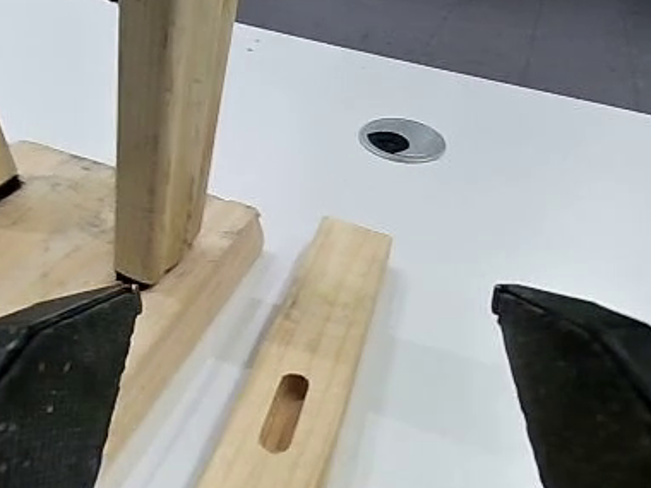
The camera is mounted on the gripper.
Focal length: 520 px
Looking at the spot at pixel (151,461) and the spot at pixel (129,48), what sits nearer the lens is the spot at pixel (129,48).
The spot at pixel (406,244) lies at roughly 27.5 centimeters from the camera.
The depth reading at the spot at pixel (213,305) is 21.5 centimeters.
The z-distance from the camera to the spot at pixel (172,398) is 19.3 centimeters.
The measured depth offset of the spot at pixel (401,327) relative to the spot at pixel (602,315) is 15.2 centimeters.
